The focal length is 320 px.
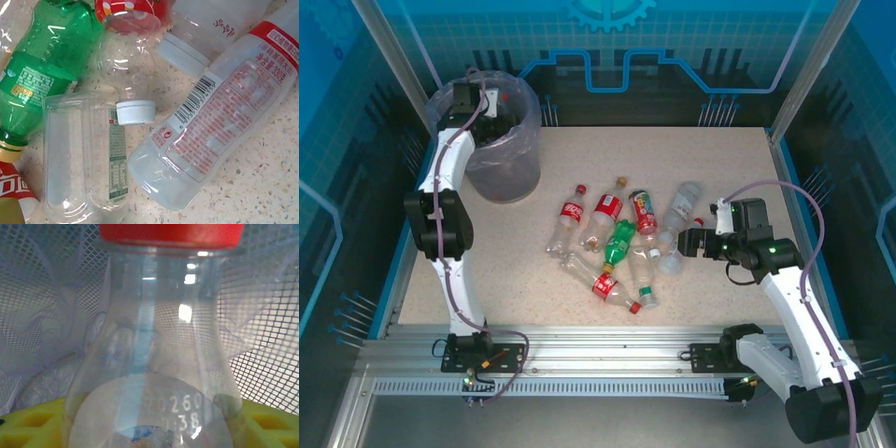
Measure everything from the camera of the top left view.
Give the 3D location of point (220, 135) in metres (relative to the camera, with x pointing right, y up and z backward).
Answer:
(0.046, -0.015, -0.203)

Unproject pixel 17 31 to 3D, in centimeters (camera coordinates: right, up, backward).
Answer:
(-12.3, 7.6, -30.2)

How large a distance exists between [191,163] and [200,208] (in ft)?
0.233

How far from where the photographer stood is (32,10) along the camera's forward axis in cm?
27.7

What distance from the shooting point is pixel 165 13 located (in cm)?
25.7

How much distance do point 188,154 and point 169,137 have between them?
1.7cm

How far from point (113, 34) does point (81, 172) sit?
109 mm

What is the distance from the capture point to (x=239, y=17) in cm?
21.0

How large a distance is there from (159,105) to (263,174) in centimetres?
10.4

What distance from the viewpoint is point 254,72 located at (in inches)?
7.79

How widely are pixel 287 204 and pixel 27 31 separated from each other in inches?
9.98

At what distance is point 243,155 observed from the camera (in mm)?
246

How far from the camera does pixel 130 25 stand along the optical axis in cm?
24.6

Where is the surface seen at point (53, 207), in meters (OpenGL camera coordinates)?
(-0.071, -0.071, -0.246)

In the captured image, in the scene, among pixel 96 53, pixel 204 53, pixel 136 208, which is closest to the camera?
pixel 204 53

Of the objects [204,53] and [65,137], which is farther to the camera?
[65,137]

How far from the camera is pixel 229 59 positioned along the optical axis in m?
0.208

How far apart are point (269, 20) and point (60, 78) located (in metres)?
0.176

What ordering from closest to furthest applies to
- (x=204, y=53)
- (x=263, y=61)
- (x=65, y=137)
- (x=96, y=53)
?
1. (x=263, y=61)
2. (x=204, y=53)
3. (x=65, y=137)
4. (x=96, y=53)

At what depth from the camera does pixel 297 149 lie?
0.230 m

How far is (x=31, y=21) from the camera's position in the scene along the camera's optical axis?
0.302 m

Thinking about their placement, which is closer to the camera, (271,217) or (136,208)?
(271,217)

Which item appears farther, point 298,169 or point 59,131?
point 59,131
